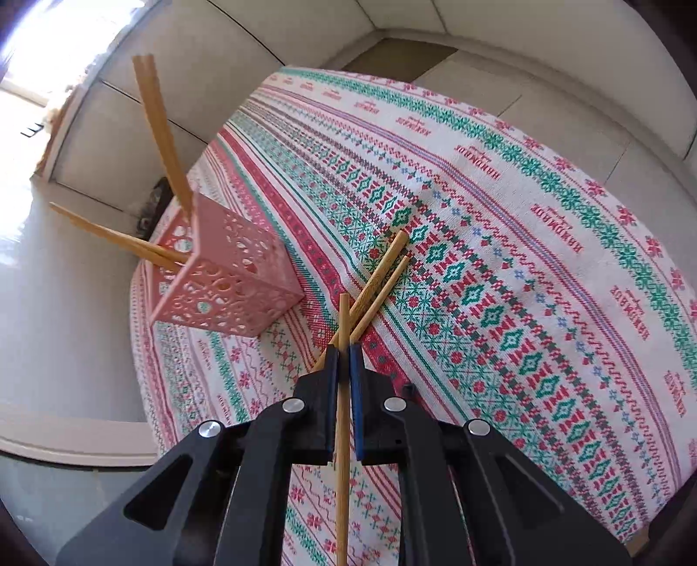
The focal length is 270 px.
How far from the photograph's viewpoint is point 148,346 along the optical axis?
363 millimetres

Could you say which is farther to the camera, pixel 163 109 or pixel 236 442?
pixel 163 109

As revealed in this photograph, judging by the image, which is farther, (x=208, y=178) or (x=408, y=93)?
(x=208, y=178)

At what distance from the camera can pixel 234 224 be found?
186 millimetres

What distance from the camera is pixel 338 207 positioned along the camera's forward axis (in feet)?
0.710

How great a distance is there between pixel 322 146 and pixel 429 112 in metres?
0.115

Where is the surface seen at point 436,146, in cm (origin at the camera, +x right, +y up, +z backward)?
(7.1, 10.9, -17.7)

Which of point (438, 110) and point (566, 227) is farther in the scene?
point (438, 110)

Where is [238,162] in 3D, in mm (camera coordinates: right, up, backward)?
(-154, 182, -338)

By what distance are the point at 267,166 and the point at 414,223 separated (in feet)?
0.698

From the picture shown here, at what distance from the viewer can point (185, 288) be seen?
5.65 inches

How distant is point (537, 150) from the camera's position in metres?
0.134

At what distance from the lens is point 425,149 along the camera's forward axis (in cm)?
18.2

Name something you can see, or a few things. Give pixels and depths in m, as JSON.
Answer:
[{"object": "pink holder", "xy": [227, 279], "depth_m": 0.156}]

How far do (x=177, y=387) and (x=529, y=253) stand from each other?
0.399 metres

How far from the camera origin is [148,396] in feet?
1.108

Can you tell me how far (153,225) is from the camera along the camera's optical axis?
0.645m

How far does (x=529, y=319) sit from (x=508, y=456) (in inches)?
3.81
